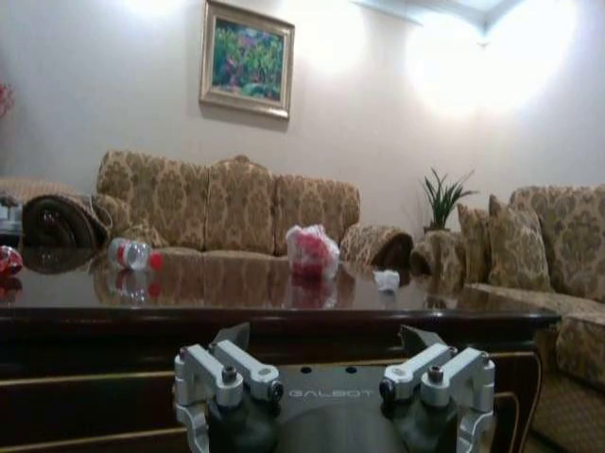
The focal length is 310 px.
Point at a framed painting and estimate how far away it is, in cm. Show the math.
Location: (247, 44)
Edge pixels: (202, 56), (291, 63)
Size in pixels = √((291 − 202)² + (63 − 56)²) = 89 px
Real size ≈ 77.8 cm
Depth = focal length × real size ÷ size in pixels = 310 × 77.8 ÷ 89 = 271.0 cm
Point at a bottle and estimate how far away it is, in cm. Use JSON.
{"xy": [129, 254], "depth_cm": 89.4}
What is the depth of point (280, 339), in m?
0.697
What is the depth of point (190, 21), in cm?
260.7
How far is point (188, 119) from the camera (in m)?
2.624
